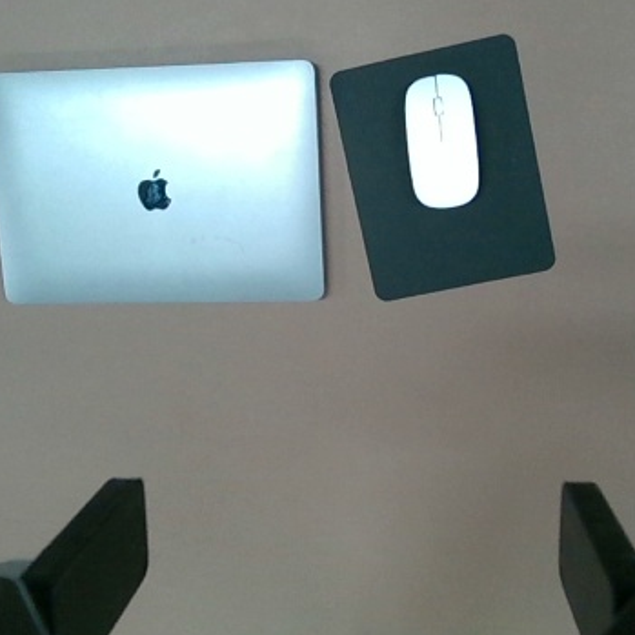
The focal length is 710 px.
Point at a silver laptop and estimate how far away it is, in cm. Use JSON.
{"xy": [155, 184], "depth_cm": 63.1}
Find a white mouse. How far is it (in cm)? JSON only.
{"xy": [437, 108], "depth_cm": 59.0}
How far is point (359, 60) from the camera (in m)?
0.612
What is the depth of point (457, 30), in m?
0.604
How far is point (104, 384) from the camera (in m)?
0.670
